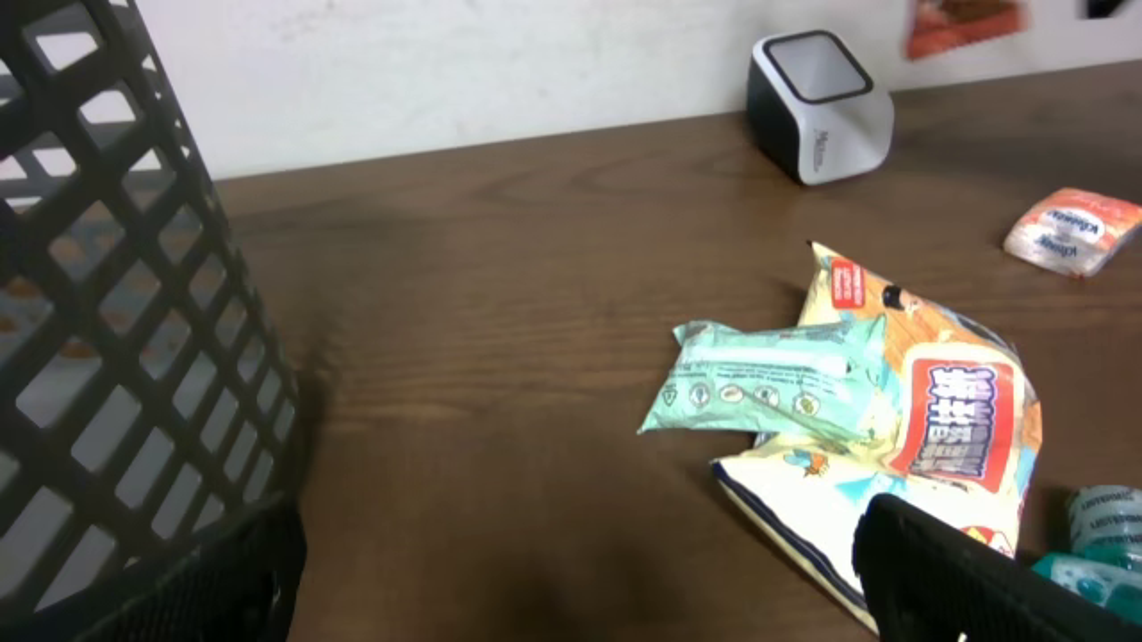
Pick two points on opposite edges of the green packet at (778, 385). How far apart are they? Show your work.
Real size ~ 10.8 cm
Opposite edges: (661, 390), (882, 382)
Size in the image = sqrt((882 - 661)**2 + (390 - 382)**2) = 221 px
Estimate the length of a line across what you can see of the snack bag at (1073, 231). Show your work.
Real size ~ 5.5 cm
Opposite edges: (1061, 271), (1085, 193)
Size in the image = sqrt((1085 - 1061)**2 + (271 - 193)**2) = 82 px
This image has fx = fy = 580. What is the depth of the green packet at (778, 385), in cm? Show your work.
Distance from the camera = focal length * real size / size in the image = 580 * 10.8 / 221 = 28.3 cm
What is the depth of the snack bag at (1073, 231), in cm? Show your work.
Distance from the camera = focal length * real size / size in the image = 580 * 5.5 / 82 = 38.9 cm
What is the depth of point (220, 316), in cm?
23.9
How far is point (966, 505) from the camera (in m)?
0.237
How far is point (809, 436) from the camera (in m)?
0.277
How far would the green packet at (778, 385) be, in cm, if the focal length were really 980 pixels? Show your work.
Distance from the camera = focal length * real size / size in the image = 980 * 10.8 / 221 = 47.9 cm
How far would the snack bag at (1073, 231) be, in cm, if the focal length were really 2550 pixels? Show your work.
Distance from the camera = focal length * real size / size in the image = 2550 * 5.5 / 82 = 171.0 cm
